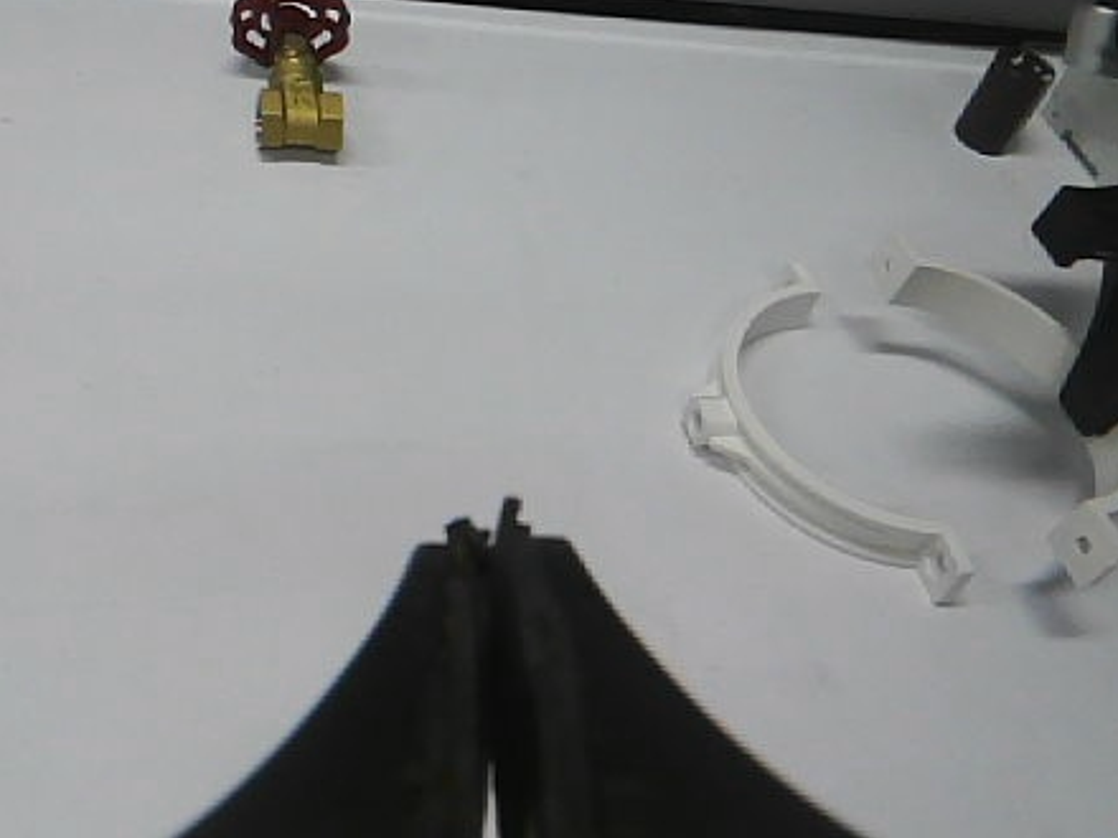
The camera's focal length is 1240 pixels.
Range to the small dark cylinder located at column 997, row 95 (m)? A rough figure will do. 0.61 m
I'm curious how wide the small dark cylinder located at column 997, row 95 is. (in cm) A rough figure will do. 3 cm
